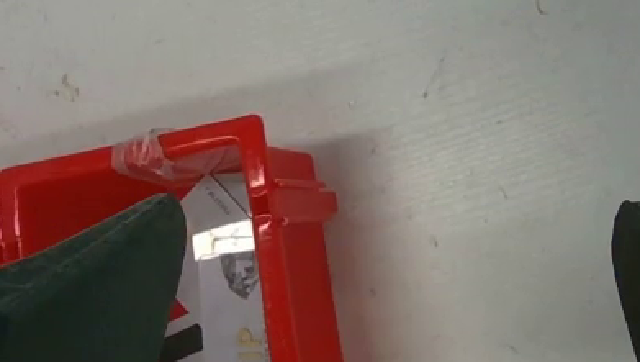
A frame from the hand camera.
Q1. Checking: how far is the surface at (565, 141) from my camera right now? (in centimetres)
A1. 30.6 centimetres

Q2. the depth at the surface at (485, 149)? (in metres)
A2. 0.319 metres

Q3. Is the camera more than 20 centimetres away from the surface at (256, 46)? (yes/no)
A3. Yes

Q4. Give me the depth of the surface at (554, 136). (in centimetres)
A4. 30.8 centimetres

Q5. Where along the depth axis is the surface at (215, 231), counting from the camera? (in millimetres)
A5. 359 millimetres

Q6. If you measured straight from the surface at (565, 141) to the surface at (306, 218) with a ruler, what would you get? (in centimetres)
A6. 11.9 centimetres

